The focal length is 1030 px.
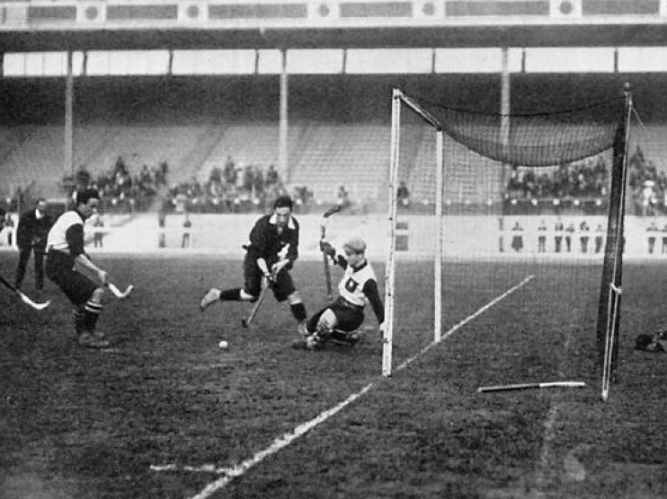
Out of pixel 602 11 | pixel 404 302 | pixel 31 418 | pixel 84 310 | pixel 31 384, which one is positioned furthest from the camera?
pixel 602 11

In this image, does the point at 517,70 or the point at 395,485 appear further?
the point at 517,70

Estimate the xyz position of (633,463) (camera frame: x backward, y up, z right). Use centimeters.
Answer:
(-626, -130, 182)

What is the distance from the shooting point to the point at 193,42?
42.2 metres

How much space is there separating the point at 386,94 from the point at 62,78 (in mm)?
14396

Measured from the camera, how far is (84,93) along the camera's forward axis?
45973 millimetres

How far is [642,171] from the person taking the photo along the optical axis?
36570 millimetres

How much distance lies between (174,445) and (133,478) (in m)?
0.85

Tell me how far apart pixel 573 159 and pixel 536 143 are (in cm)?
901

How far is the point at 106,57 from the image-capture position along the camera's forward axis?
45.2 meters

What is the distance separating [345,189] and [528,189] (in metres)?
7.76

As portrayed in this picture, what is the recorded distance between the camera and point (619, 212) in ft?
31.0

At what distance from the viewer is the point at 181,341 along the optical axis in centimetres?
1227

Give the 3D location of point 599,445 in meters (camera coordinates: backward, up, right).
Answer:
(-6.76, -1.29, 1.74)

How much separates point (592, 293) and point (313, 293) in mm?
5817

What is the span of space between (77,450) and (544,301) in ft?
43.9

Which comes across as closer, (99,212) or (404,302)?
(404,302)

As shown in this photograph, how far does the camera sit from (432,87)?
142ft

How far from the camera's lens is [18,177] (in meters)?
42.3

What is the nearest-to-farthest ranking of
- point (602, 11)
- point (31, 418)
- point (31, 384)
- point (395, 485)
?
1. point (395, 485)
2. point (31, 418)
3. point (31, 384)
4. point (602, 11)

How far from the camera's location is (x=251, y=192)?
127 ft

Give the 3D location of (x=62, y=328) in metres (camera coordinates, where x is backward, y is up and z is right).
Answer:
(-13.35, -1.03, -3.51)

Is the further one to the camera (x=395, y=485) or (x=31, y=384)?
(x=31, y=384)
